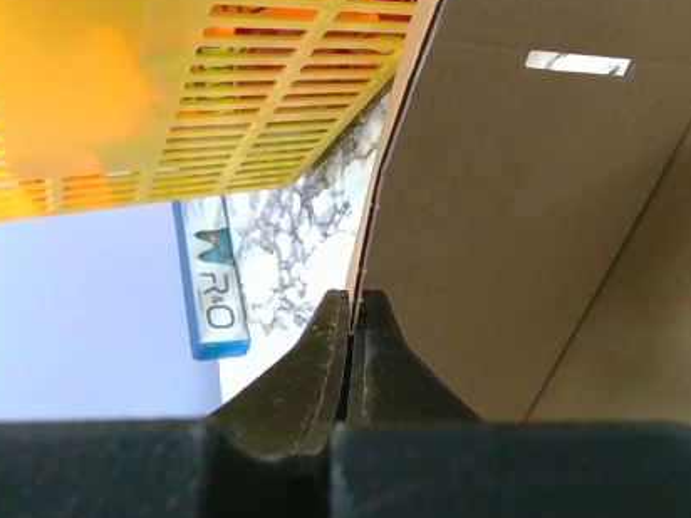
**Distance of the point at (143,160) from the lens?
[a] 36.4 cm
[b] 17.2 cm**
a

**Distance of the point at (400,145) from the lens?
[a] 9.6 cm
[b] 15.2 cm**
b

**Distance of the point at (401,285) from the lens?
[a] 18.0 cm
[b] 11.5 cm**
a

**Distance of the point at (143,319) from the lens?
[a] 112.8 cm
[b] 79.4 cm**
b

